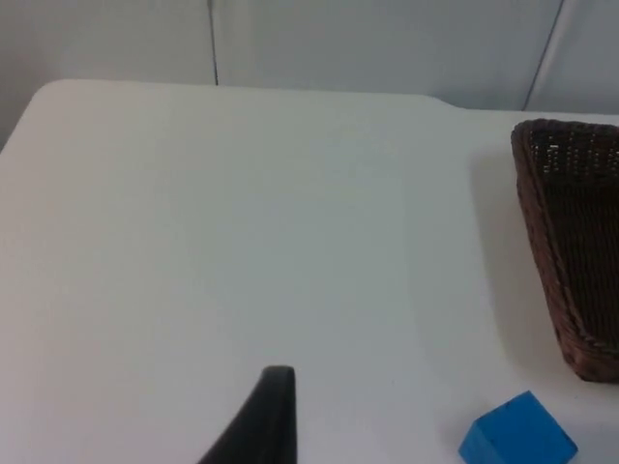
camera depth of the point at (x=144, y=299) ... 51.4 cm.
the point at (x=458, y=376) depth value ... 47.9 cm.
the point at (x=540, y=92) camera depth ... 74.8 cm.
